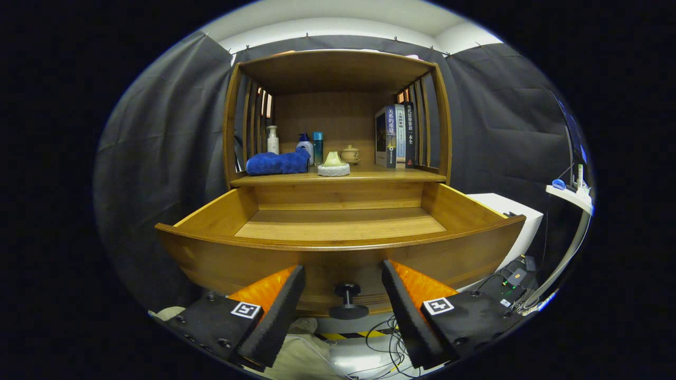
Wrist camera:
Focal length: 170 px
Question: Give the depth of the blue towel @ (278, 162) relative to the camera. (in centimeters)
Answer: about 41.6 centimeters

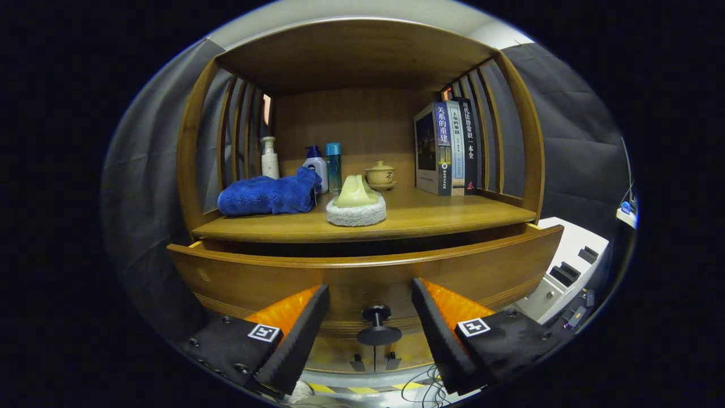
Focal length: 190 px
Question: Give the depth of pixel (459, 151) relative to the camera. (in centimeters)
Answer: about 35.1 centimeters

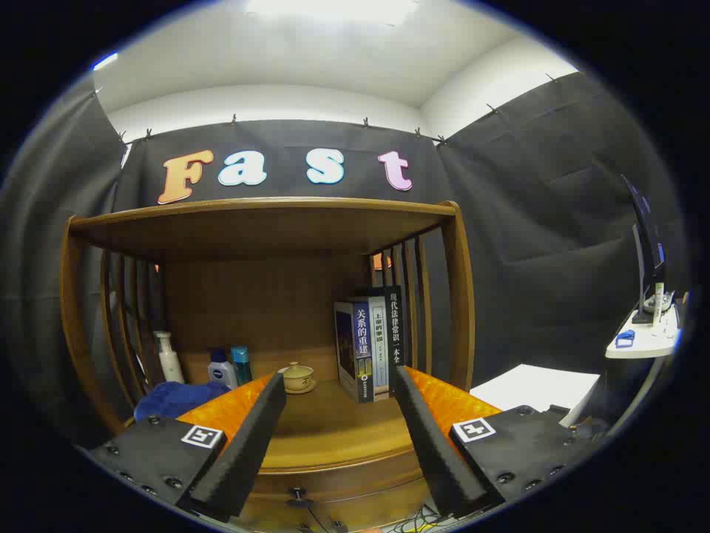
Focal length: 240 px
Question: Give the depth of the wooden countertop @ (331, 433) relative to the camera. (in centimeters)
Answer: about 31.2 centimeters

